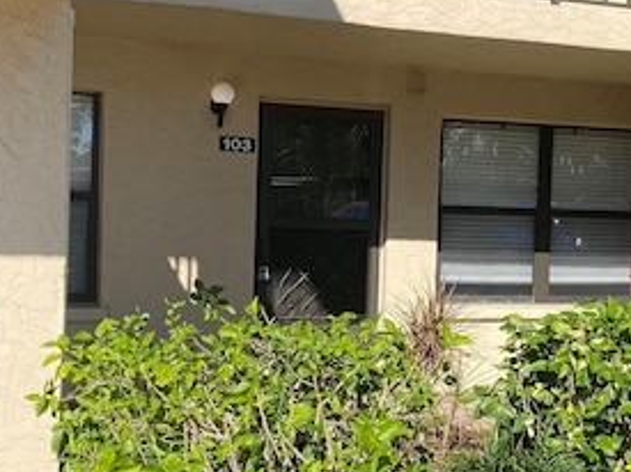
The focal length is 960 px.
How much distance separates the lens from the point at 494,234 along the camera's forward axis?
885cm

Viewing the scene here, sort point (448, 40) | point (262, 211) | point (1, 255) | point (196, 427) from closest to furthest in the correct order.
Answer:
point (196, 427)
point (1, 255)
point (448, 40)
point (262, 211)

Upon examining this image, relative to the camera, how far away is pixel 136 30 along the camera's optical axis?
727 centimetres

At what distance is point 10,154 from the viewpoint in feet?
15.0

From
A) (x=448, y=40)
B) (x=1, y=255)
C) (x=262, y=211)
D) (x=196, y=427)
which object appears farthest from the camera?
(x=262, y=211)

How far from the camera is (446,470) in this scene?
495 cm

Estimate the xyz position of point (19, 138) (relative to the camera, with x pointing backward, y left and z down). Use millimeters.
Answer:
(-4591, 1383, -457)

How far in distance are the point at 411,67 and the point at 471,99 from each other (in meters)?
0.69

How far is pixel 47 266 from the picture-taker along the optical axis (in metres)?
4.63

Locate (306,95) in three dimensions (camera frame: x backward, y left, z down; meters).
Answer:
(-8.15, 0.07, -1.19)

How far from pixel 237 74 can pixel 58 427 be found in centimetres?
446

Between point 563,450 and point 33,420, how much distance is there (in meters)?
2.61

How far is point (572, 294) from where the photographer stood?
29.8ft

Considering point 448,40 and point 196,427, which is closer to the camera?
point 196,427

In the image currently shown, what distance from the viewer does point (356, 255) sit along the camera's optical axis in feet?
27.7

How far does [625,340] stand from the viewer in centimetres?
477

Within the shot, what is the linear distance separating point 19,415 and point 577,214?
237 inches

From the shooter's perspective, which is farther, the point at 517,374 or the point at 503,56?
the point at 503,56

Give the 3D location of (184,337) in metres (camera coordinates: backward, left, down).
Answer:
(-4.10, 0.55, 0.43)

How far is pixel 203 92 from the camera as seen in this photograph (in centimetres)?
789

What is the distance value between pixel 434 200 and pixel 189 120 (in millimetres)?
2258

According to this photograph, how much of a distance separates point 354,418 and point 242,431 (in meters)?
0.53
